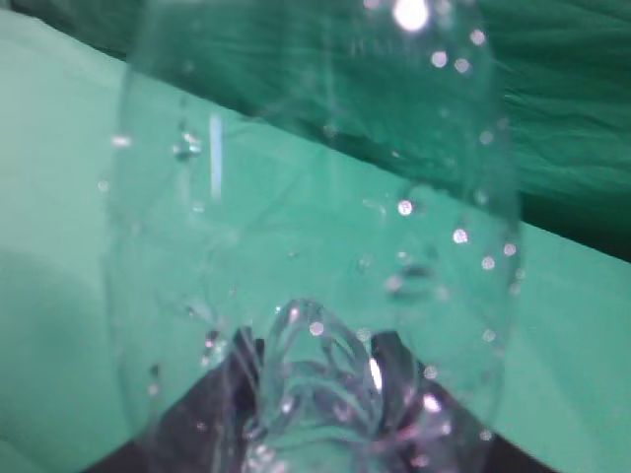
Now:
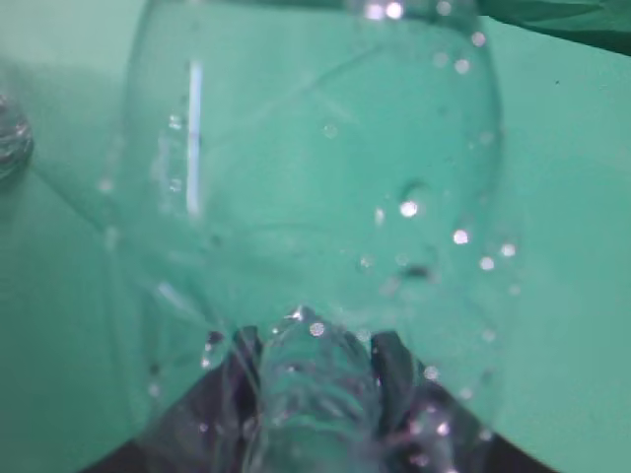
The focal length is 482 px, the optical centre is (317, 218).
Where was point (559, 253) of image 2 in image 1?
hidden
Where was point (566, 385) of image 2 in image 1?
out of view
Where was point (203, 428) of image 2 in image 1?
on the gripper
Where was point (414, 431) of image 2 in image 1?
on the gripper
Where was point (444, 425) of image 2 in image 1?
on the gripper
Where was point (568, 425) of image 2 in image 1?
out of view
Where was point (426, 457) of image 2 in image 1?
on the gripper
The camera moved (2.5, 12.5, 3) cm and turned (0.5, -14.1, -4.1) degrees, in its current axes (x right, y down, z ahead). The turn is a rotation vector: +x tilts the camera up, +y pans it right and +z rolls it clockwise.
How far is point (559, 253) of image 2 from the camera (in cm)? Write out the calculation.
Same point in image 1: hidden, so can't triangulate
Depth by eye ~ 23.1 cm
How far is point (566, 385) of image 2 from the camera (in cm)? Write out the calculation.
Same point in image 1: out of view, so can't triangulate
Depth by eye ~ 18.3 cm
